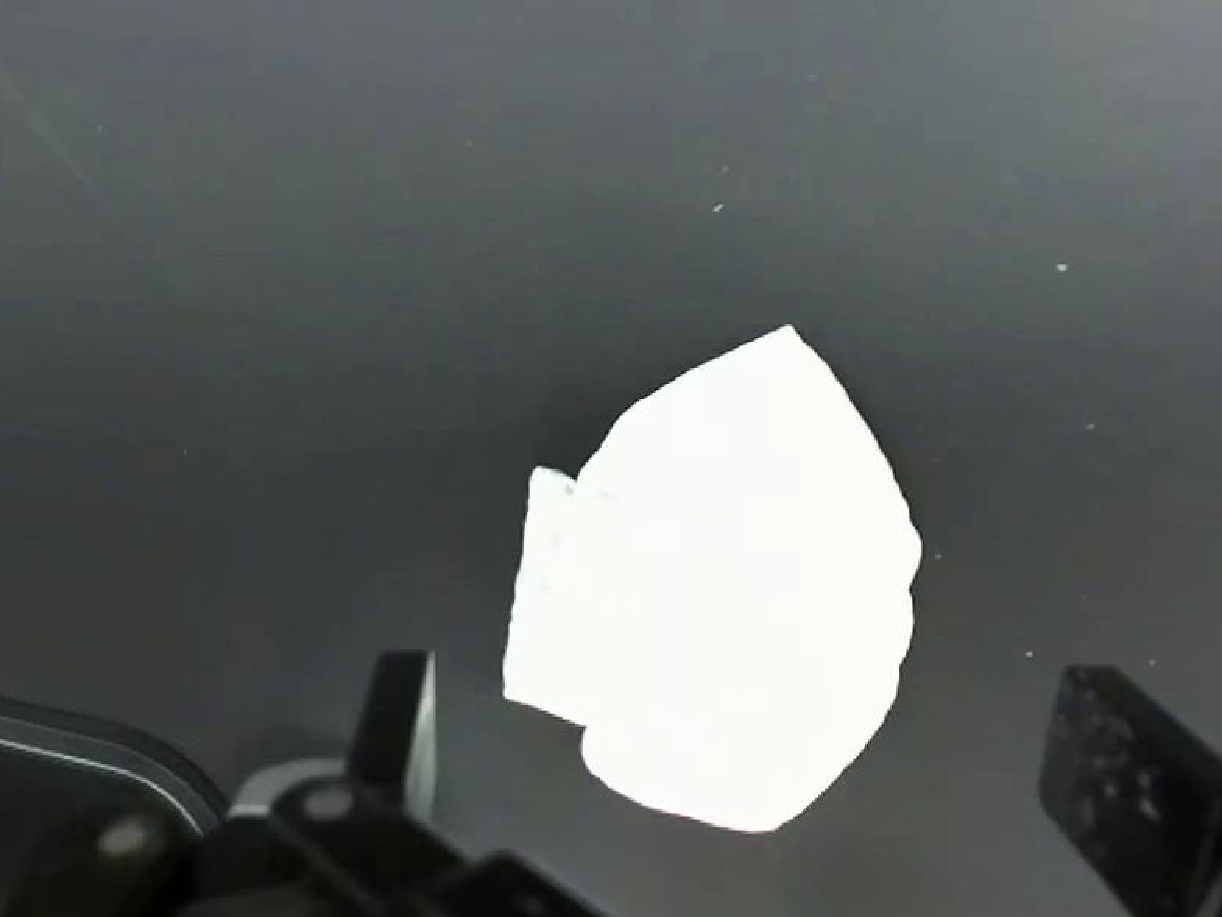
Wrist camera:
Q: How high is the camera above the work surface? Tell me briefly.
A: The camera is 435 mm above the work surface.
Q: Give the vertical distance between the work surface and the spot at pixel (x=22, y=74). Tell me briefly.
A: The spot at pixel (x=22, y=74) is 0 mm above the work surface.
